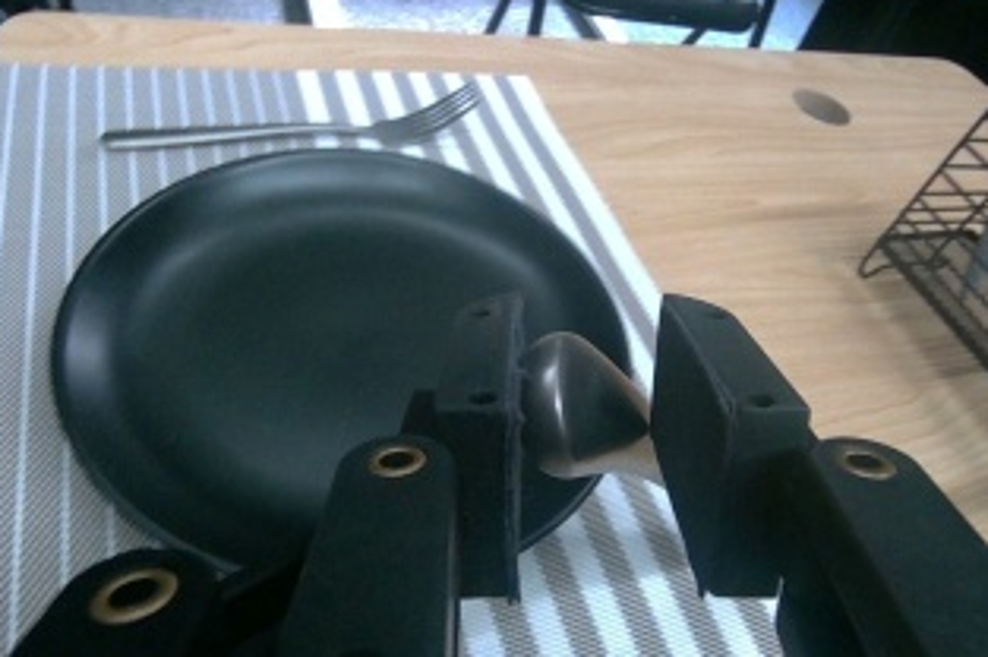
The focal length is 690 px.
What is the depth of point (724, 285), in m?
0.38
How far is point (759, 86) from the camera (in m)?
0.54
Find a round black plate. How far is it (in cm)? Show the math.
Pixel: (254, 317)
Endpoints: (80, 452), (521, 206)
Size in pixels = √((521 − 80)² + (452 − 206)²) = 505 px
Real size ≈ 20.6 cm
Distance from the camera = focal length × real size / size in pixels = 690 × 20.6 / 505 = 28.1 cm
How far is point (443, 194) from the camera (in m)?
0.33
